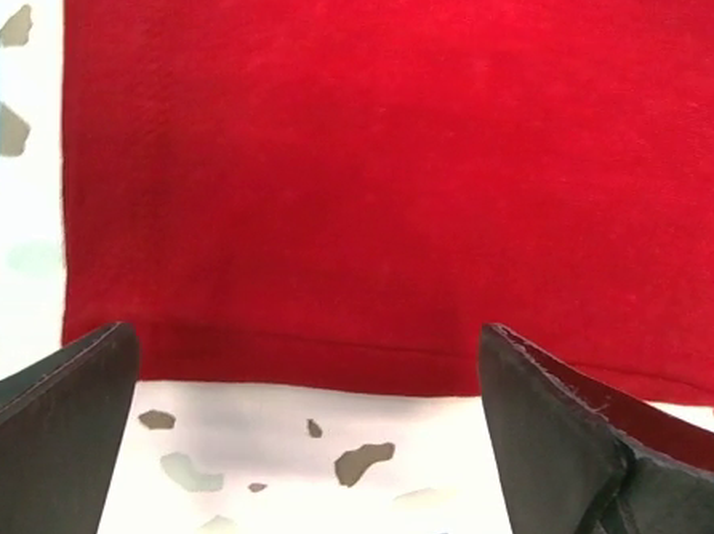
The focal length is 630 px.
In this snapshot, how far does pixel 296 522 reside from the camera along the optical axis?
187 mm

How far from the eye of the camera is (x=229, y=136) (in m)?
0.162

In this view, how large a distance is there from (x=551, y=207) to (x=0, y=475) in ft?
0.450

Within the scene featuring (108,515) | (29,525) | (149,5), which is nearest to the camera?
(29,525)

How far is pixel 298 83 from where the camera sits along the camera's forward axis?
0.159 metres

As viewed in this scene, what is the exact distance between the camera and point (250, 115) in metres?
0.161

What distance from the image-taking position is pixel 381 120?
16.2 centimetres

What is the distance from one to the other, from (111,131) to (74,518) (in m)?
0.096

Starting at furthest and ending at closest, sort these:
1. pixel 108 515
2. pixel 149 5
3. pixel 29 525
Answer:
1. pixel 108 515
2. pixel 149 5
3. pixel 29 525

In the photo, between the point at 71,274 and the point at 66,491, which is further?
the point at 71,274

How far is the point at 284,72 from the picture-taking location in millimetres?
159

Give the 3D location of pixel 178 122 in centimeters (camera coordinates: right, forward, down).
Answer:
(-4.7, 16.1, -3.8)

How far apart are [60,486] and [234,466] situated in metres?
0.079

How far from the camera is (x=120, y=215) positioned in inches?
6.56

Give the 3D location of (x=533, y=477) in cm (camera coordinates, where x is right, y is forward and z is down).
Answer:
(3.1, 11.2, 3.7)

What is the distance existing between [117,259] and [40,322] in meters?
0.030

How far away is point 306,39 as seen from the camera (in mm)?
157

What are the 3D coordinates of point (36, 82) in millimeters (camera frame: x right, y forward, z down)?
(-85, 159, -49)

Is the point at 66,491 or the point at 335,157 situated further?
the point at 335,157

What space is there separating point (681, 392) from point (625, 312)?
29 mm

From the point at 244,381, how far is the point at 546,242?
92mm

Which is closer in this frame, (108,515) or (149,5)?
(149,5)

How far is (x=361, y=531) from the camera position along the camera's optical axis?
0.188 meters
